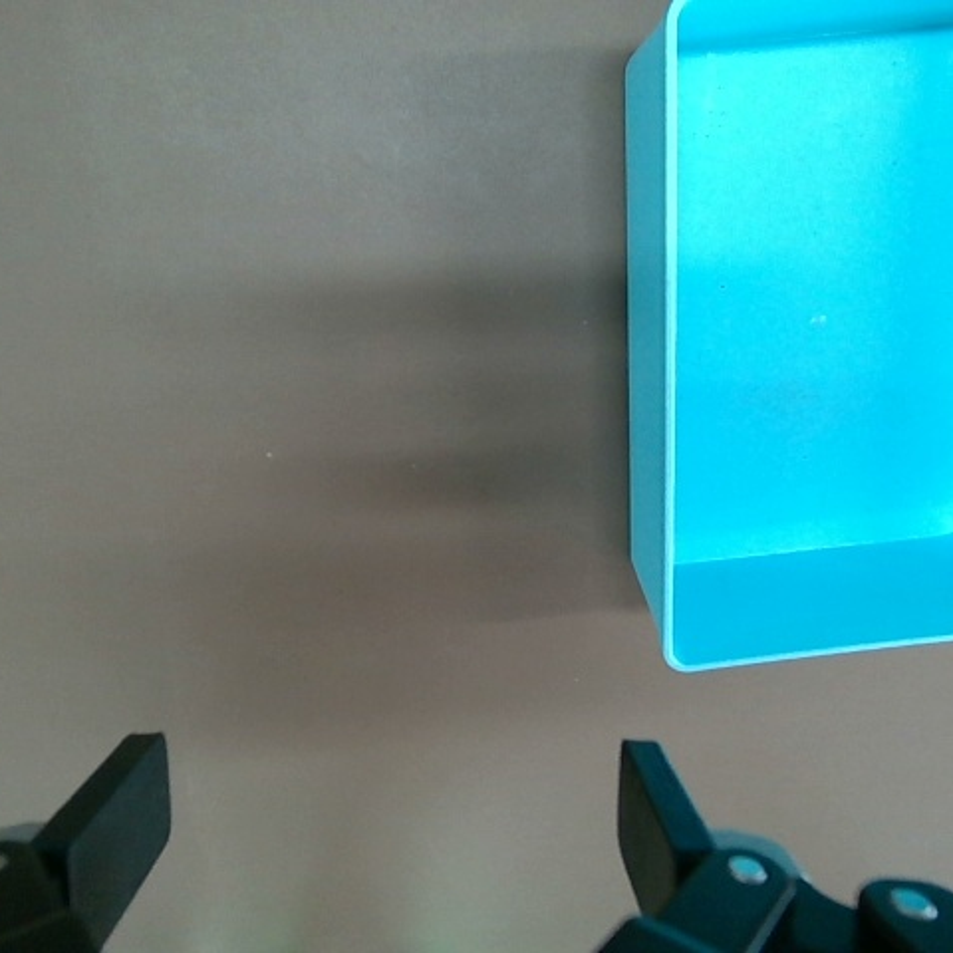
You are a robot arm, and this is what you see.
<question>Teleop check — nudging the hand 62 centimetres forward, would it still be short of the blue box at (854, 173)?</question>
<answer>no</answer>
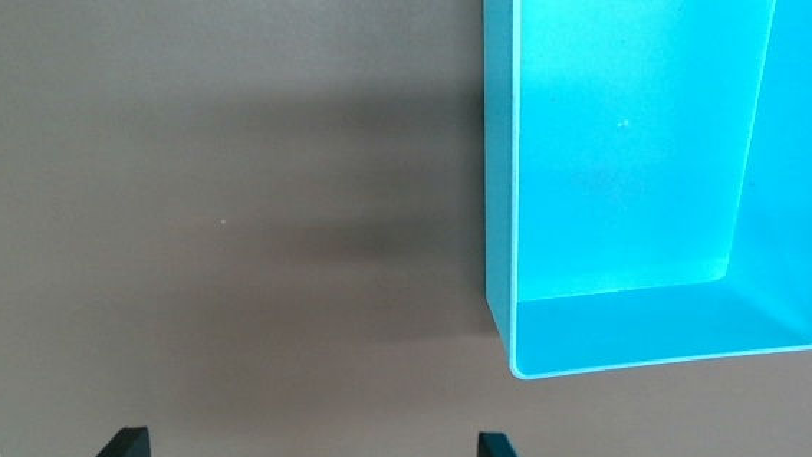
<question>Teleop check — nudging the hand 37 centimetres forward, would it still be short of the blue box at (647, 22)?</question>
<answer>no</answer>
